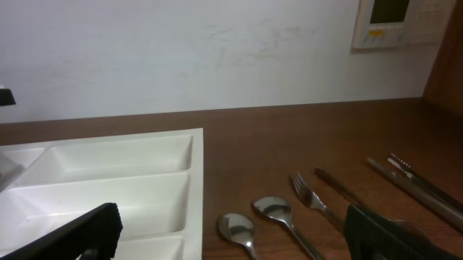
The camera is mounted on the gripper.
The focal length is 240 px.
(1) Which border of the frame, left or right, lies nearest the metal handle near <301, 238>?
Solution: right
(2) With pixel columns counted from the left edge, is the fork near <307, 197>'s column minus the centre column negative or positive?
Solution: positive
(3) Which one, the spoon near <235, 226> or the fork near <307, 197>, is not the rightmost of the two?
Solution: the spoon
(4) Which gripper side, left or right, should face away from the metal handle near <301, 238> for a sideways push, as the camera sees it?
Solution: left
